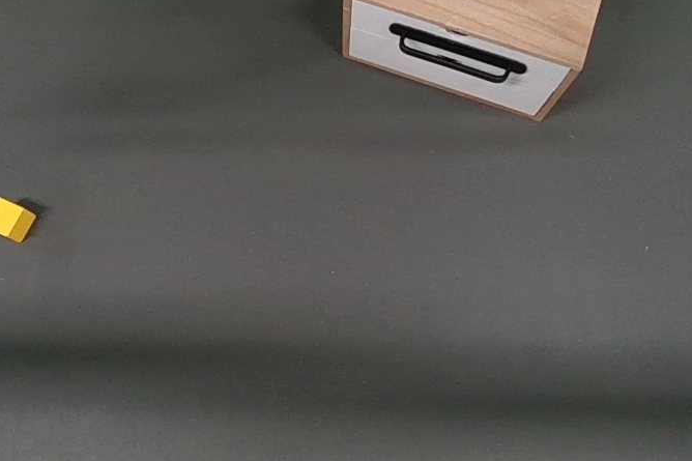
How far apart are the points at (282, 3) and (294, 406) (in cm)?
66.2
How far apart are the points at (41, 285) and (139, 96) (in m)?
0.34
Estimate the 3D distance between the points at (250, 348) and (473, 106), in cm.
52.4
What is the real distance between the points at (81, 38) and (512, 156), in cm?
76.1
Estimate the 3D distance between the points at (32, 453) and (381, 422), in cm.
49.9
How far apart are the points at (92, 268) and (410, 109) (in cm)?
56.9
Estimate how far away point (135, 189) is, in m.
1.09
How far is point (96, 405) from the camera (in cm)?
98.1
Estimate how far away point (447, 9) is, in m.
0.94
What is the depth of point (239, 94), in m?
1.15
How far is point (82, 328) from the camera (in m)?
1.02
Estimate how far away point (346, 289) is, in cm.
102.6
